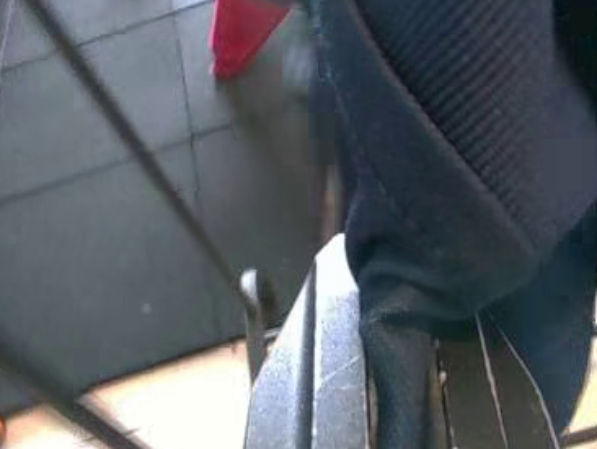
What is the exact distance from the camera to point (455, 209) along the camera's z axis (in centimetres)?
6.9

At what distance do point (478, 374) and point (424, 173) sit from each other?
23 millimetres

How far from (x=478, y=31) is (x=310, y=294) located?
0.128ft

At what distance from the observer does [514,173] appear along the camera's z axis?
7.0cm

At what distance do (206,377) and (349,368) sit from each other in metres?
0.905

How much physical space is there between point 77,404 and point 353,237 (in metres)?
0.342

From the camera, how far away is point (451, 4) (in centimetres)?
6.1

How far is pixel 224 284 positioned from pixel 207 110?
38.9 cm

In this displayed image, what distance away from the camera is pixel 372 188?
0.231 feet

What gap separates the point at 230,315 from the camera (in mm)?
979

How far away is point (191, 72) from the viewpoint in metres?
1.324

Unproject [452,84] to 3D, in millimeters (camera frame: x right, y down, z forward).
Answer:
(15, -14, 64)

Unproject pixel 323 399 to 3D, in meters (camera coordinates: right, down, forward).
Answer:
(0.003, 0.018, 0.071)

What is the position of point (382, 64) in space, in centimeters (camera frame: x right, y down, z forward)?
(0.8, -1.6, 6.4)

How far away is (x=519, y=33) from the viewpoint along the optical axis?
0.062 metres

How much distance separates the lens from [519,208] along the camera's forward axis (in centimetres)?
7.2

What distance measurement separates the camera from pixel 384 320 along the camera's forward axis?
0.244 feet
